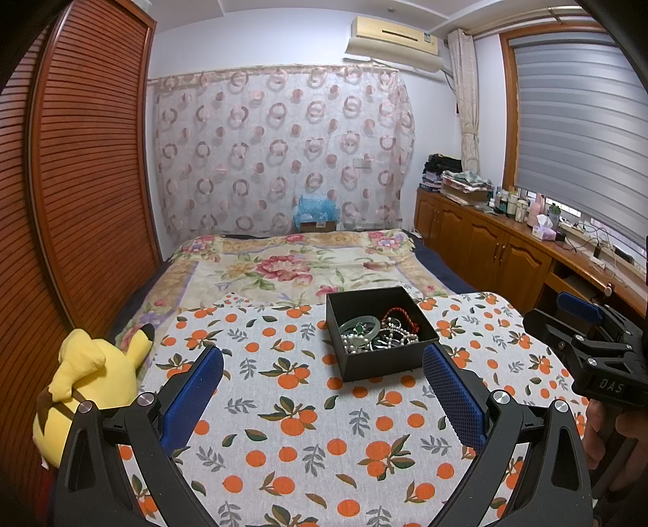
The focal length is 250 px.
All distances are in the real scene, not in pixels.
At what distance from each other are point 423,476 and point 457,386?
208 millimetres

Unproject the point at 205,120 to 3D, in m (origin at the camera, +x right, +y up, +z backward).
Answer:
(-0.986, 1.294, -1.609)

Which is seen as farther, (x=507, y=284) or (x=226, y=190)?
(x=226, y=190)

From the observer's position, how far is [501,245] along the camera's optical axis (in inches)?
50.23

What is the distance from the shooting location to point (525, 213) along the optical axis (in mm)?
1284

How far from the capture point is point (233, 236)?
58.92 inches

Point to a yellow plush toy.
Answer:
(89, 389)

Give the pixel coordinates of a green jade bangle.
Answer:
(359, 325)

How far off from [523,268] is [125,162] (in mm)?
2129

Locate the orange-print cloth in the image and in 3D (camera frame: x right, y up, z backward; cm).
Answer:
(304,426), at (-2.2, -17.1, -24.7)

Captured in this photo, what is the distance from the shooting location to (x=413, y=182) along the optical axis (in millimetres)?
2178

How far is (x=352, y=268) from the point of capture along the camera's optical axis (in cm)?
119.3

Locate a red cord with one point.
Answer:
(399, 314)

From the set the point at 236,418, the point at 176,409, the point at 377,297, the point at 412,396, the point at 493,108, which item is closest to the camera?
the point at 176,409

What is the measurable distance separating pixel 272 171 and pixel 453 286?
5.435ft

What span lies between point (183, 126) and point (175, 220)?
33.70 inches

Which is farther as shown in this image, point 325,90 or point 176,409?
point 325,90

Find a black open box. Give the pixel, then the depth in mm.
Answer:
(379, 359), 287 mm

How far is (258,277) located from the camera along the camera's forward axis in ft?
3.640

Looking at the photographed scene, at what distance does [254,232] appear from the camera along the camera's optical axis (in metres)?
2.164

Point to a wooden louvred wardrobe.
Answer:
[81, 183]

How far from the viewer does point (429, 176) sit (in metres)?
2.044

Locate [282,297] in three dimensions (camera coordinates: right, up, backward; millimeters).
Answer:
(-160, -84, -964)
